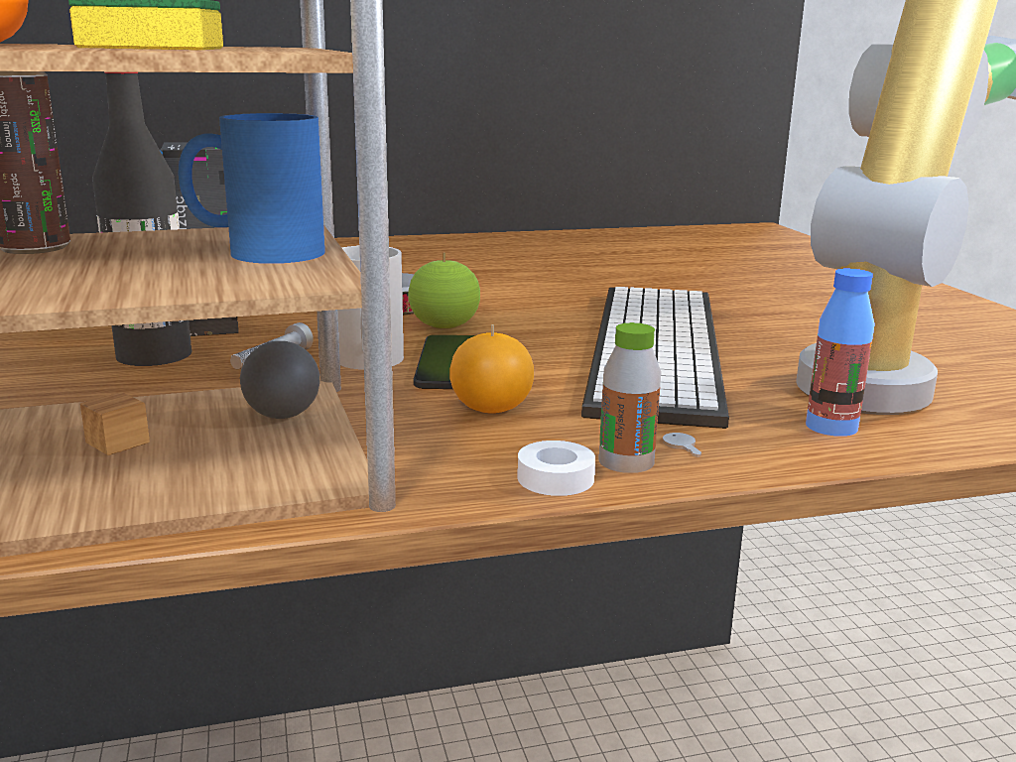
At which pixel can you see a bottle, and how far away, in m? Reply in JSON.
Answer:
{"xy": [630, 401], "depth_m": 0.730}

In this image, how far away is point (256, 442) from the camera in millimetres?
769

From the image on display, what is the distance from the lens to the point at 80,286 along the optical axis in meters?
0.636

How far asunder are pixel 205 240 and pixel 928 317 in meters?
0.879

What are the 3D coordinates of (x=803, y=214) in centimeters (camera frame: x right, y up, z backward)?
(113.0, 63.6, -362.4)

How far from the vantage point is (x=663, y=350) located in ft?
3.252

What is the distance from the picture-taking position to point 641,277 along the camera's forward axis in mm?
1365

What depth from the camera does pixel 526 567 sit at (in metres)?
1.909

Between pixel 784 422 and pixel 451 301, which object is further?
pixel 451 301

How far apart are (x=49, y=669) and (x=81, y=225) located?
817 millimetres

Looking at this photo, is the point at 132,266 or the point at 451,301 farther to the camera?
the point at 451,301

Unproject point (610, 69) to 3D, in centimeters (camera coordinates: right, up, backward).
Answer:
(17.5, 53.0, -161.3)

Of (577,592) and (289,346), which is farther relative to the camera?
(577,592)

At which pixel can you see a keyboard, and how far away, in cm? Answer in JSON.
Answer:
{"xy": [674, 351], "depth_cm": 99.8}

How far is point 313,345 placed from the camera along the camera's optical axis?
1041 mm

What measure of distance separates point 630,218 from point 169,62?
1241 mm

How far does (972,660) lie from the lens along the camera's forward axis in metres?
2.079

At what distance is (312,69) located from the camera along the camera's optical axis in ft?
1.894

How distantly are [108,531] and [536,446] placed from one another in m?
0.315
